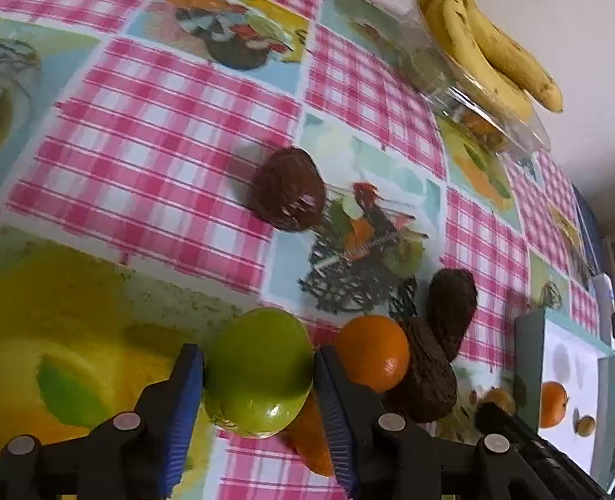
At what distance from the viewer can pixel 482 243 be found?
25.5 centimetres

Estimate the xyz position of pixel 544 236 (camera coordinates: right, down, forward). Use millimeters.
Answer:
(259, -15, 329)

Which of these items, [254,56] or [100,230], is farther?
[254,56]

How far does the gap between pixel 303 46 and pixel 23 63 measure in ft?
0.61

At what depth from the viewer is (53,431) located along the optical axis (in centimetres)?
9.5

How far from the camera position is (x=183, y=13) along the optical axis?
0.19 meters

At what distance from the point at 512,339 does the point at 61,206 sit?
310 millimetres

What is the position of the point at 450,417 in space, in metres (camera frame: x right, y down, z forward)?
(0.091, 0.100, 0.192)

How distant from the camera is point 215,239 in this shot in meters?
0.15

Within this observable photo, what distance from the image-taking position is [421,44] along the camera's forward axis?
258mm

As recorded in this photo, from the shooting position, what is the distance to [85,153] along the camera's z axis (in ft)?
0.44

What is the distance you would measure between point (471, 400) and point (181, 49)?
28.3 cm

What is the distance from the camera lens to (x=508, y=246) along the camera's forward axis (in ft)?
0.90

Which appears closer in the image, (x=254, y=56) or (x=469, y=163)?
(x=254, y=56)

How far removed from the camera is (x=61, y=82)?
0.14 meters

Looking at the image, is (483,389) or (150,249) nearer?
(150,249)
